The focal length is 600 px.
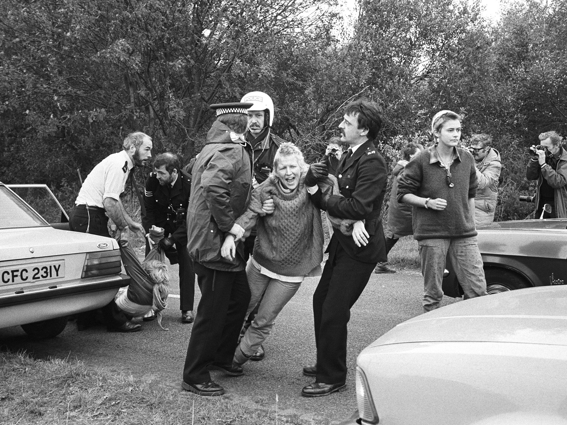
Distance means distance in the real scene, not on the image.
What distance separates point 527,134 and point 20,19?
47.1 feet

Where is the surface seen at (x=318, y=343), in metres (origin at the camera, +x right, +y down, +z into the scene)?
(0.24, 0.90, 4.14)

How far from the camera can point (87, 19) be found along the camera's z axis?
47.2ft

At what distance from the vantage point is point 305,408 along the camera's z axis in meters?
3.80

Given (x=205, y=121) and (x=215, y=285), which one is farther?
(x=205, y=121)

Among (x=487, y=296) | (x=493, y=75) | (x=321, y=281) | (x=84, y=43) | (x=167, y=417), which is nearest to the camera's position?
(x=487, y=296)

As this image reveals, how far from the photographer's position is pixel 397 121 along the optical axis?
17.4m

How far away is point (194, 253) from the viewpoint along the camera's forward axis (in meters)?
4.01

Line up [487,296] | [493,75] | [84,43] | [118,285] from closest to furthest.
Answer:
1. [487,296]
2. [118,285]
3. [84,43]
4. [493,75]

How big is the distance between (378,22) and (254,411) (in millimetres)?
16317

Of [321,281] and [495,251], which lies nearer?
[321,281]

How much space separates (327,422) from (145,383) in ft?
4.40

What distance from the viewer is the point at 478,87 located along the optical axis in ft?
59.1

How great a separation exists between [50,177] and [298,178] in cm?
1683

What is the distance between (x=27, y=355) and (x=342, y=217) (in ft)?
9.49

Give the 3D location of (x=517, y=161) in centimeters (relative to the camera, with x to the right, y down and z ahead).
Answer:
(620, -136, 1595)

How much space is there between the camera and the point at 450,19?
18.6 metres

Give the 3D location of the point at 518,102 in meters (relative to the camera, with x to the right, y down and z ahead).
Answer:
(6.83, -3.20, 17.53)

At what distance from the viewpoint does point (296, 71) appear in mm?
16532

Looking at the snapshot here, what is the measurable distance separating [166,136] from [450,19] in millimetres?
9609

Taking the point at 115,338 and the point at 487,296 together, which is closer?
the point at 487,296

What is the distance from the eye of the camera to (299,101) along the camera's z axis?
17.0m

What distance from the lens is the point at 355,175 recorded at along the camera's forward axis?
159 inches
